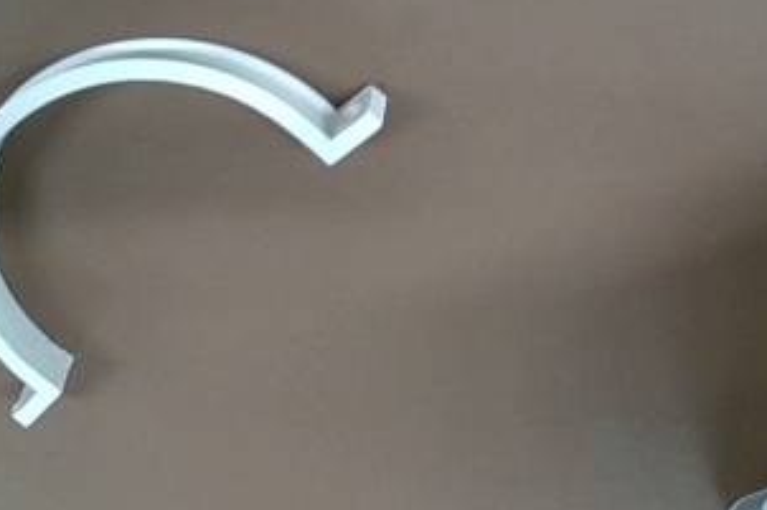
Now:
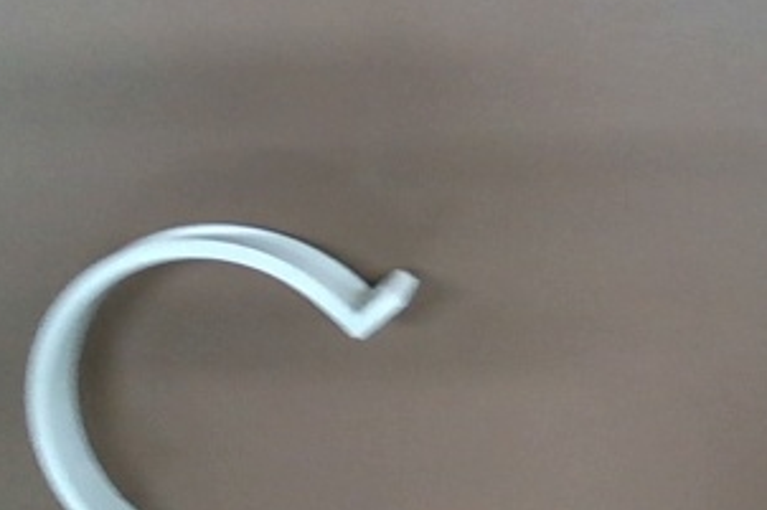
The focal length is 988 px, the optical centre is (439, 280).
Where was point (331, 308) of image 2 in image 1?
[298, 131]
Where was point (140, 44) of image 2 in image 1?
out of view
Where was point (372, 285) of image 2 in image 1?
[340, 105]
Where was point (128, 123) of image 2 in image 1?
out of view
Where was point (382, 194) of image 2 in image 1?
[350, 0]
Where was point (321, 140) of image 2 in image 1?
out of view
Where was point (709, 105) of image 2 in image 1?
out of view
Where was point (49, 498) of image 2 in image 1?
out of view
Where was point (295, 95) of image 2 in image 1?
out of view
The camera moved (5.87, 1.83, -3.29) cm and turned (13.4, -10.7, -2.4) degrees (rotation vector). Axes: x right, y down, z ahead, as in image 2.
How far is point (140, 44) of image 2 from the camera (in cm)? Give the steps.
Match in image 1: out of view, so can't triangulate
Estimated depth ≈ 37.5 cm
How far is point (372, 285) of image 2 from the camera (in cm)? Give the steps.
Match in image 1: (340, 105)
Lens distortion: small
Corrected for the turn = (340, 105) rotated by (-13.4, 10.7, 2.4) degrees = (528, 339)
Shift in x = 528 − 372 = 156 px
Pixels from centre = 528 − 439 = 89 px
Depth = (focal length × move right − pixels from centre × move ahead) / shift = (988 × 5.87 − 89 × (-3.29)) / 156 = (5799.56 − (-292.81)) / 156 = 6092.37 / 156 = 39.1 cm
